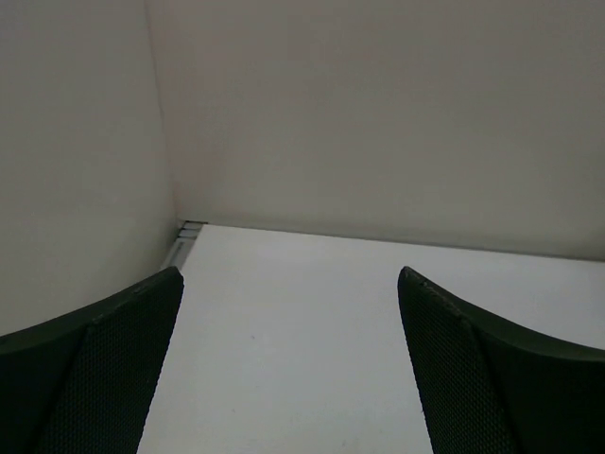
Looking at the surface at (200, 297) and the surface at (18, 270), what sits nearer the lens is the surface at (18, 270).
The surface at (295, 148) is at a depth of 0.70 m.
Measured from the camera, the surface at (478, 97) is 0.62 m away.
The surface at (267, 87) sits 0.63 m from the camera.
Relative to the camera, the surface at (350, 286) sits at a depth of 0.67 m.
